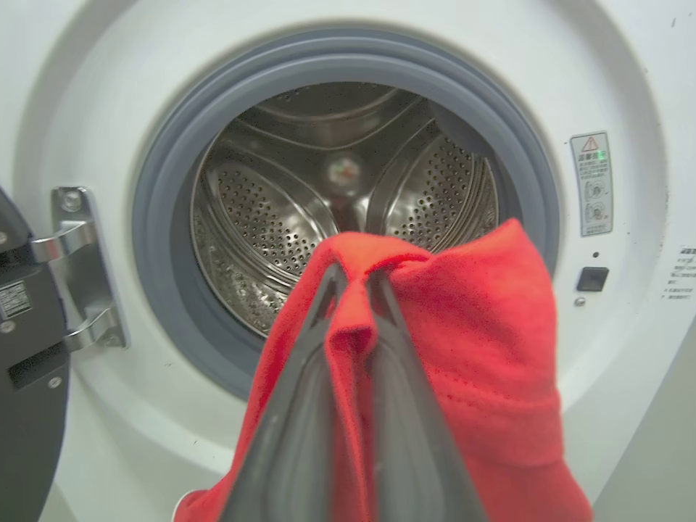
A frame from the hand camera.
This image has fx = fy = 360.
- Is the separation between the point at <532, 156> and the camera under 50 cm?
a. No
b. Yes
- b. Yes
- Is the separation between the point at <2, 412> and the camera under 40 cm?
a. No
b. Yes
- b. Yes
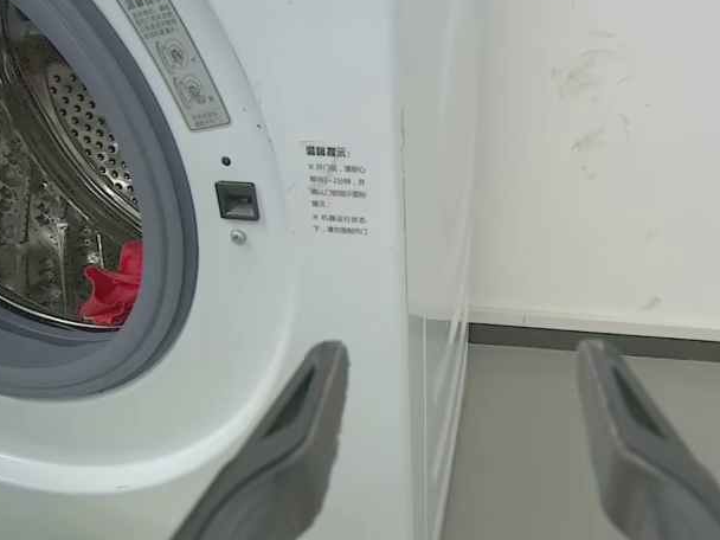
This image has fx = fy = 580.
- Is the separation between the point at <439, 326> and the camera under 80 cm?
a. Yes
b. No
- a. Yes
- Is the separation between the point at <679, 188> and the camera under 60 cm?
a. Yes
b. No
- b. No
